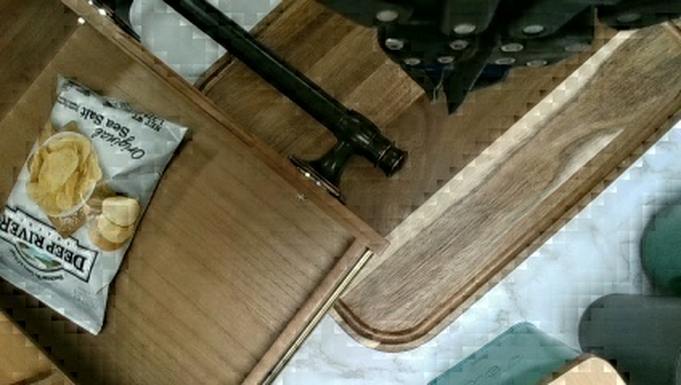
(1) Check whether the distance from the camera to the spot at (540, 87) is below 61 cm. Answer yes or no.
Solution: Yes.
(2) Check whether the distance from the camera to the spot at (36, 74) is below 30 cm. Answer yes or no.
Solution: No.
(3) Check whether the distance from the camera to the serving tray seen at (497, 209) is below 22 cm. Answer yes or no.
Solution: No.
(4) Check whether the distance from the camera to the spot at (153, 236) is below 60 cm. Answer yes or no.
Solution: Yes.
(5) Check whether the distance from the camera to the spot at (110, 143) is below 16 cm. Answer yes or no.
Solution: No.
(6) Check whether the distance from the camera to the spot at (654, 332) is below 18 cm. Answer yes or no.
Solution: No.
